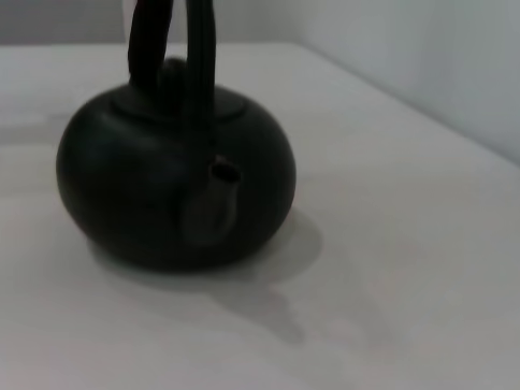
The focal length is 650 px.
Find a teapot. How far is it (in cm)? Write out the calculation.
Location: (176, 172)
Edges: (62, 199), (248, 98)
Size in the image = √((248 - 62)² + (199 - 98)²) = 212 px
Actual size ≈ 11.3 cm
Depth = focal length · actual size / size in the image = 650 · 11.3 / 212 = 34.6 cm
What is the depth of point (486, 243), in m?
0.42
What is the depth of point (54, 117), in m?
0.55
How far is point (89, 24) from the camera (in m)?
1.33
